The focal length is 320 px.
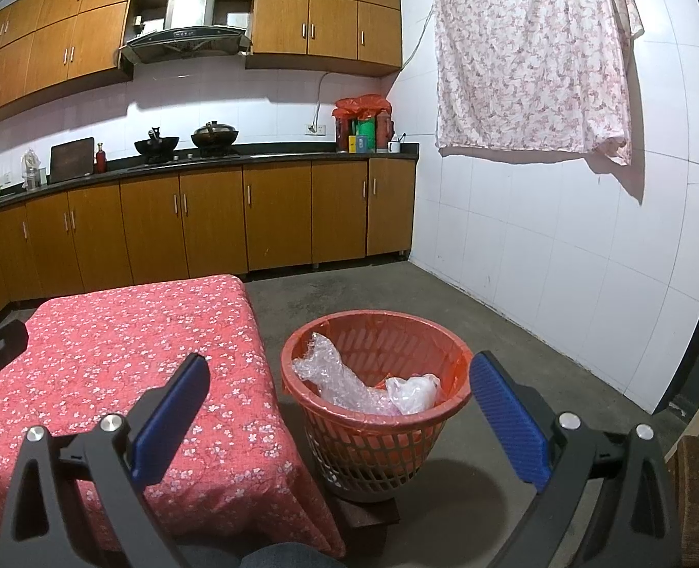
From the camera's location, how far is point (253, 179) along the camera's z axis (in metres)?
1.68

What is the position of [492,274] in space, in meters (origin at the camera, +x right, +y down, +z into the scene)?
(0.763, -0.046, 1.566)

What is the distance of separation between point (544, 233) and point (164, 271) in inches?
80.45

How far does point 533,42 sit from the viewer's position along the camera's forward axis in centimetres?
89.3

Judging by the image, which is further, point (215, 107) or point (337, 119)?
point (337, 119)

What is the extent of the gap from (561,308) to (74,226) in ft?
8.54

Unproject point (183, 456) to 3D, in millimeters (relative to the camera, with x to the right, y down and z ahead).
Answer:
(-165, 177, 252)

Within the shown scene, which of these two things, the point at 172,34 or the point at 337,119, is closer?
the point at 172,34

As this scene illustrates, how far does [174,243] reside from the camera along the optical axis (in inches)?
64.10

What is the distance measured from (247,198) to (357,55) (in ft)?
4.14

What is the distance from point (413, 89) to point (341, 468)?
7.328 feet

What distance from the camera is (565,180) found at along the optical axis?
1.04 m

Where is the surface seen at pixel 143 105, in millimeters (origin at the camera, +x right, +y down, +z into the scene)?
(-1466, -1258, 1622)

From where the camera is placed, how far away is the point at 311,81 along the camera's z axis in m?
2.05

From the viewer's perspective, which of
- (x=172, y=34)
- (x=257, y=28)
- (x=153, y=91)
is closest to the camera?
(x=172, y=34)

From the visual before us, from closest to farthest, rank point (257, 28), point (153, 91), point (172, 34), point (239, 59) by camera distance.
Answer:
point (172, 34) < point (257, 28) < point (153, 91) < point (239, 59)

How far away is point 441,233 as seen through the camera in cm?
192.3

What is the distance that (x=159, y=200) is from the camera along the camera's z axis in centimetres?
150.3

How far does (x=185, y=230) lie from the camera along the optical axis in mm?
1630

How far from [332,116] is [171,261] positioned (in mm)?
1595

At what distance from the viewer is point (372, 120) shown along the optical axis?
2105mm

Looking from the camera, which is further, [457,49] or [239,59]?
[239,59]

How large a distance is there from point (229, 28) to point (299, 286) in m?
1.70
